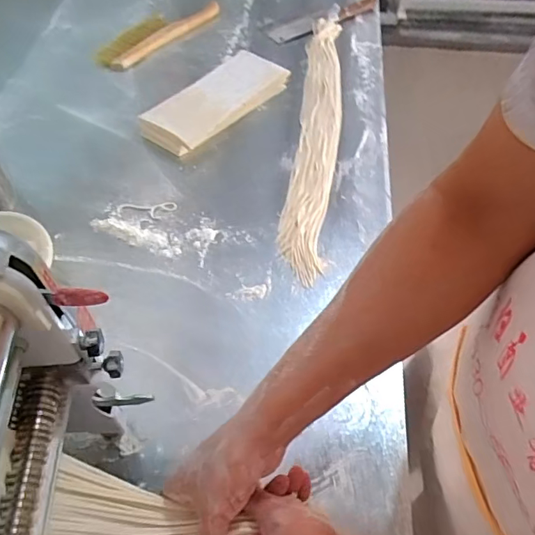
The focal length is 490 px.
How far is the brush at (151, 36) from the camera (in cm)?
113.8
